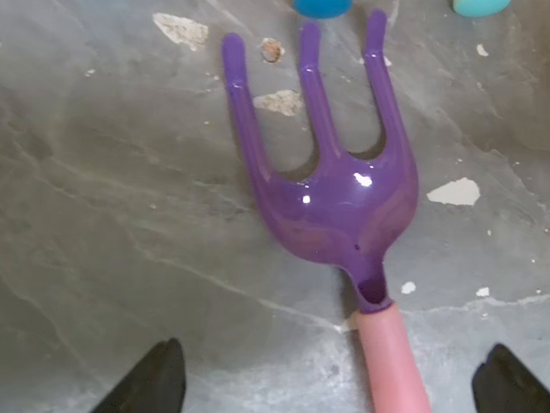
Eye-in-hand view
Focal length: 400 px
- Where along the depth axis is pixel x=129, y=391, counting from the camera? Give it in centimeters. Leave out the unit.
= 9.0
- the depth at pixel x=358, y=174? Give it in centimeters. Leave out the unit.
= 16.9
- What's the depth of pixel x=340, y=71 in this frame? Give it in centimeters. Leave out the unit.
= 17.1
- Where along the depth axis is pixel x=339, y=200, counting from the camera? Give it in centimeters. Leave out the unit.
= 16.8
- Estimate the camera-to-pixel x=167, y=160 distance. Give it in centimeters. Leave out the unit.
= 16.2
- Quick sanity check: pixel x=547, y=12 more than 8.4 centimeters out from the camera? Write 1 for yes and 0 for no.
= 1
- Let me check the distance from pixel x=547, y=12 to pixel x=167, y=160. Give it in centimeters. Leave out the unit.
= 20.1
